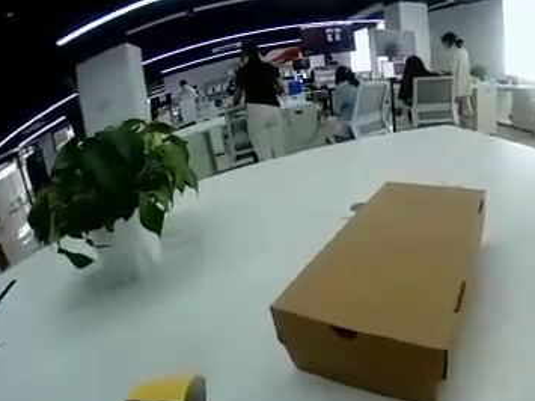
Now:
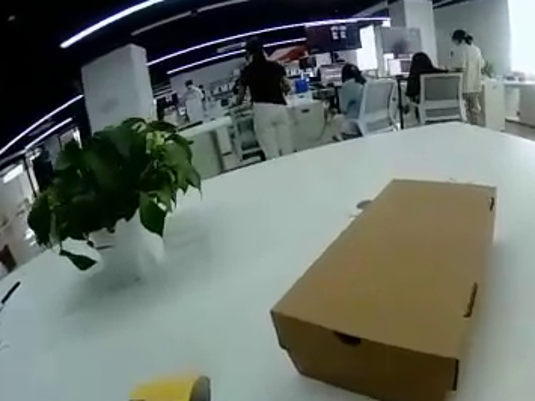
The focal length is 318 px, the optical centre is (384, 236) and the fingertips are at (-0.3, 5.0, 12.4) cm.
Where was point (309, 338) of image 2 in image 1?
[307, 333]
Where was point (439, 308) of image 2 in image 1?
[430, 304]
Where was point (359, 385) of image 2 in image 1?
[354, 378]
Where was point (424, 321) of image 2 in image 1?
[415, 316]
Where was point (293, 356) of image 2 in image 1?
[290, 350]
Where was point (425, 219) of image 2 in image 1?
[417, 221]
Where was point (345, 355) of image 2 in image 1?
[342, 349]
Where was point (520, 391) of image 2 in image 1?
[510, 385]
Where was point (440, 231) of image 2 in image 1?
[431, 232]
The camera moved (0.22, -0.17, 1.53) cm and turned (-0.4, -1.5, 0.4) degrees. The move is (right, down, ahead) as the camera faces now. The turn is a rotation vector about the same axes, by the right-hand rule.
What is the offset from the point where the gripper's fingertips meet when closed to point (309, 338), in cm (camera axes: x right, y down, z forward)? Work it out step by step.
Match in image 1: (307, 333)
Lens distortion: small
With the camera's turn undone = (307, 333) rotated by (0.4, 1.5, -0.4) degrees = (317, 331)
Shift in x = 317 - 309 = 8 px, too small to triangulate
Estimated depth ≈ 24.4 cm
Right of the camera ≈ -6.0 cm
Down from the camera ≈ 8.3 cm
From the fingertips = (right, down, depth) - fingertips = (-6.0, 8.3, 24.4) - (-0.3, 5.0, 12.4) = (-5.7, 3.3, 12.0) cm
Between the fingers? no
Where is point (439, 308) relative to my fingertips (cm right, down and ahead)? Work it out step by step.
Match in image 1: (430, 304)
Lens distortion: small
With the camera's turn undone = (430, 304) rotated by (0.4, 1.5, -0.4) degrees = (439, 302)
Shift in y = 302 - 308 = -6 px, too small to triangulate
Estimated depth ≈ 23.5 cm
Right of the camera ≈ 4.2 cm
Down from the camera ≈ 5.5 cm
From the fingertips = (right, down, depth) - fingertips = (4.2, 5.5, 23.5) - (-0.3, 5.0, 12.4) = (4.5, 0.5, 11.1) cm
Between the fingers? no
